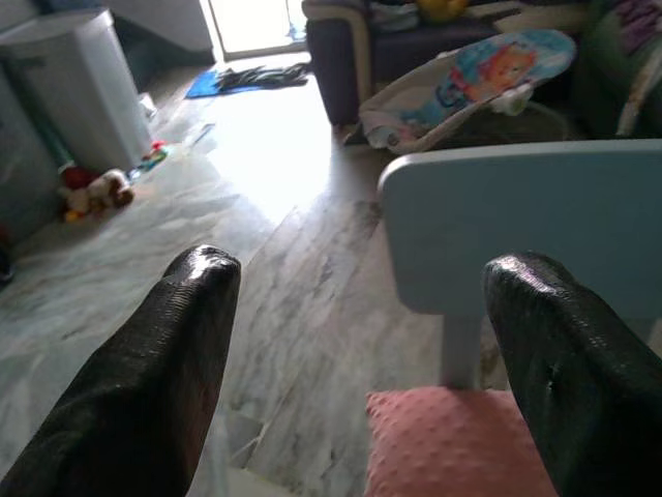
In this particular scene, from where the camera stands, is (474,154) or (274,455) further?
(274,455)

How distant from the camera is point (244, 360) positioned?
102.3 centimetres

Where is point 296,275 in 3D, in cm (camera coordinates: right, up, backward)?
(-10.9, -7.6, -119.5)

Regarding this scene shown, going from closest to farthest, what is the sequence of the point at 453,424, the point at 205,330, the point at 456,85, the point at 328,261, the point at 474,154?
the point at 205,330 < the point at 474,154 < the point at 453,424 < the point at 328,261 < the point at 456,85

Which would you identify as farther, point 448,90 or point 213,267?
point 448,90

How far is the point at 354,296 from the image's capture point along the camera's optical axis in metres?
1.12

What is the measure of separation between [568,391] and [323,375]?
0.94m

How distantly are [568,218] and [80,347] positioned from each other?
118.1cm

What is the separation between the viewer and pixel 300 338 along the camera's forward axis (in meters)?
1.05

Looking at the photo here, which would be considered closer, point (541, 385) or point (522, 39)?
point (541, 385)

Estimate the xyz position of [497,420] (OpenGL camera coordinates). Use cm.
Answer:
(18.5, -19.5, -47.9)

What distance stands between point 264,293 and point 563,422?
1.12 meters

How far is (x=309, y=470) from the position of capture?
0.84 metres

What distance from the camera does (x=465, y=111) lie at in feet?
3.89

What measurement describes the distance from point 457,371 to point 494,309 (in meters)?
0.47

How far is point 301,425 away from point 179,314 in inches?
35.66

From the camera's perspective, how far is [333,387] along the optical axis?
945mm

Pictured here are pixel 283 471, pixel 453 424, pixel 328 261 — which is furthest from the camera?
pixel 328 261

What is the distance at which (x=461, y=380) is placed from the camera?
538mm

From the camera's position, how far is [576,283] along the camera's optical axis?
0.258 feet

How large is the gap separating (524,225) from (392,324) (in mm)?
668

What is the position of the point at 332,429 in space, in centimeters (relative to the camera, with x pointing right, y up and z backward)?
(-0.5, -37.8, -88.6)

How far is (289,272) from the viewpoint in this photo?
120.9 cm
